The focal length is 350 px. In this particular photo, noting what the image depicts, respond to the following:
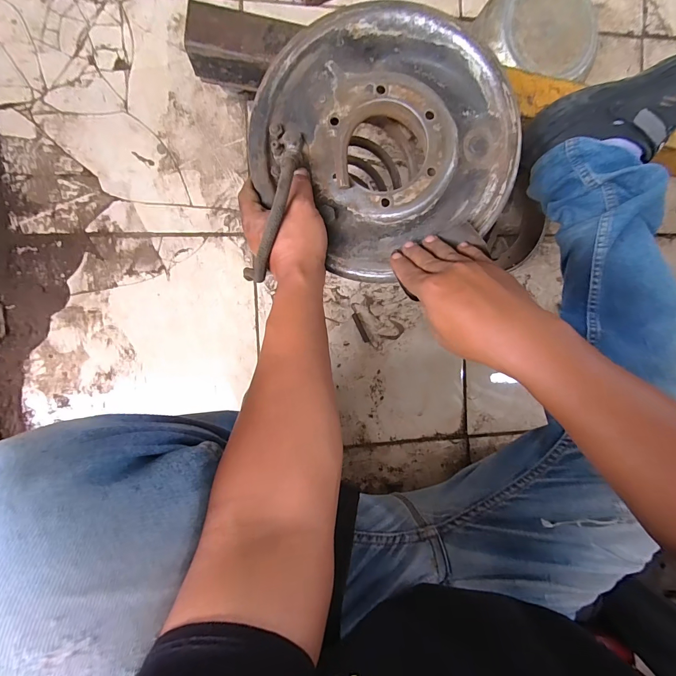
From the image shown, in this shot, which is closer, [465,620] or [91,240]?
[465,620]

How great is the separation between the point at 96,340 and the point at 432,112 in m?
0.62

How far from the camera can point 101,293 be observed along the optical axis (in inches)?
24.16

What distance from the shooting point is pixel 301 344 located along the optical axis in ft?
0.94

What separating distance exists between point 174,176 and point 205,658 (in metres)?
0.66

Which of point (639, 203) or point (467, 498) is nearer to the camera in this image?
point (467, 498)

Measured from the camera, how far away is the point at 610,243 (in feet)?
1.38

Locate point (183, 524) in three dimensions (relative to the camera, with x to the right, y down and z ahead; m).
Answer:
(-0.090, 0.110, 0.205)

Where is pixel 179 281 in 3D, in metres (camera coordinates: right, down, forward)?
(-0.280, -0.100, 0.629)

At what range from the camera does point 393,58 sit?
14.70 inches

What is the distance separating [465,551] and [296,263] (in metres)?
0.32

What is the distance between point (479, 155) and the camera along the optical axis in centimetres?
37.4

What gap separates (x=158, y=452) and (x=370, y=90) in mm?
383

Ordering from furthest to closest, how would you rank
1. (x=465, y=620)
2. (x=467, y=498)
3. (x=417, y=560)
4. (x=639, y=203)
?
(x=639, y=203)
(x=467, y=498)
(x=417, y=560)
(x=465, y=620)

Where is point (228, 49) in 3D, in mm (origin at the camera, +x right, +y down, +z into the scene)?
(-142, -376, 465)

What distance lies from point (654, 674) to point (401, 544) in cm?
46.6

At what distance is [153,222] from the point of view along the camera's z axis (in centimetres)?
61.7

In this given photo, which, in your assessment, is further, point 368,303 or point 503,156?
point 368,303

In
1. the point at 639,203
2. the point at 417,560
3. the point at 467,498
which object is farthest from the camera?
the point at 639,203

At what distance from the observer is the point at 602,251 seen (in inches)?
16.45

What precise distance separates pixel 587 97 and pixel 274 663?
63.5cm

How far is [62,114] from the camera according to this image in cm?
58.8

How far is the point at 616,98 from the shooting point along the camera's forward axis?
43.4 centimetres
